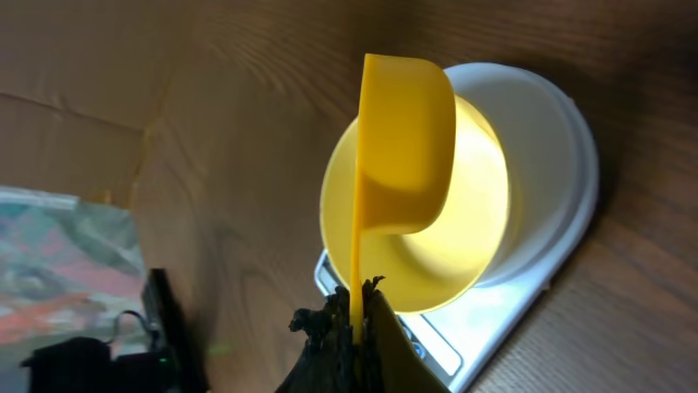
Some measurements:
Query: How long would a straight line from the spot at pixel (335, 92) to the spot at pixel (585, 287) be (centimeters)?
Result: 28.2 centimeters
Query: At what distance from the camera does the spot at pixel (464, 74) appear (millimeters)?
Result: 221 millimeters
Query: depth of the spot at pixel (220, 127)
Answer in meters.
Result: 0.567 meters
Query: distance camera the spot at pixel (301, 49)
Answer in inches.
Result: 17.2 inches
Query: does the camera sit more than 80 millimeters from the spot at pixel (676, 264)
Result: Yes
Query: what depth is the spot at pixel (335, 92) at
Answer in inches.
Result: 14.8 inches
